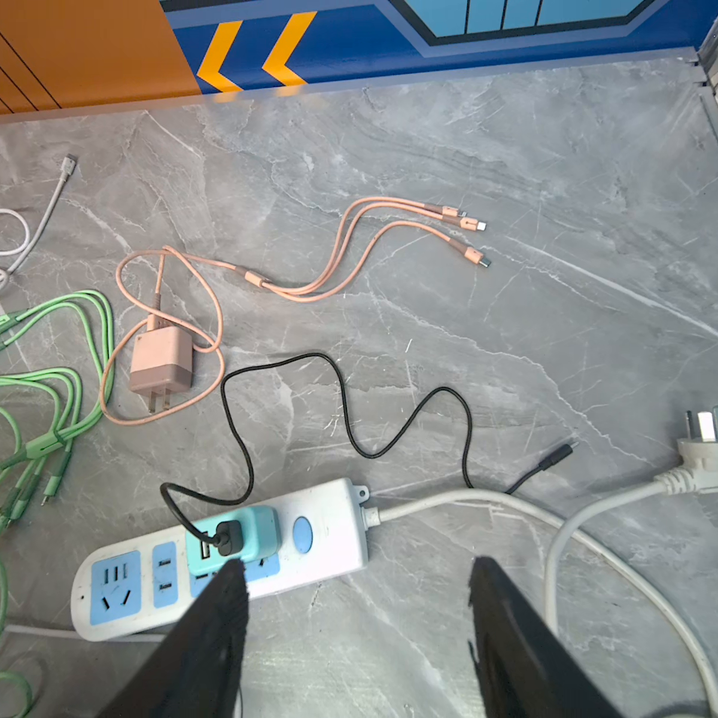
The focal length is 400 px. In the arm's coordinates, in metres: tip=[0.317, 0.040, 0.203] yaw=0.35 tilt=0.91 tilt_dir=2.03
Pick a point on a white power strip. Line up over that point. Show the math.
White power strip: pixel (134, 584)
Spot straight below the gripper: (399, 562)
Gap right in the picture ≈ -0.168 m
Gap up in the picture ≈ -0.013 m
Picture right, in the arm's axes = (cos(yaw), sin(yaw)) = (cos(0.35), sin(0.35)) = (0.939, 0.343)
Picture up, in the arm's axes = (-sin(yaw), cos(yaw)) = (-0.343, 0.939)
Move = gap right × picture right + gap up × picture up = -0.168 × (0.939, 0.343) + (-0.013) × (-0.343, 0.939) = (-0.153, -0.070) m
Target = tip + move = (0.317, 0.040) + (-0.153, -0.070) = (0.164, -0.030) m
Length of the move = √((-0.153)² + (-0.070)²) = 0.168 m
Lined up before moving (within 0.02 m)? 0.168 ≥ 0.02, so no
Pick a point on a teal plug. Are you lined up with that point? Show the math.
Teal plug: pixel (258, 537)
Spot straight below the gripper: (399, 562)
Gap right in the picture ≈ -0.072 m
Gap up in the picture ≈ 0.012 m
Picture right, in the arm's axes = (cos(yaw), sin(yaw)) = (cos(0.35), sin(0.35)) = (0.939, 0.343)
Picture up, in the arm's axes = (-sin(yaw), cos(yaw)) = (-0.343, 0.939)
Move = gap right × picture right + gap up × picture up = -0.072 × (0.939, 0.343) + 0.012 × (-0.343, 0.939) = (-0.072, -0.013) m
Target = tip + move = (0.317, 0.040) + (-0.072, -0.013) = (0.245, 0.027) m
Length of the move = √((-0.072)² + (-0.013)²) = 0.073 m
Lined up (within 0.02 m)? 0.073 ≥ 0.02, so no
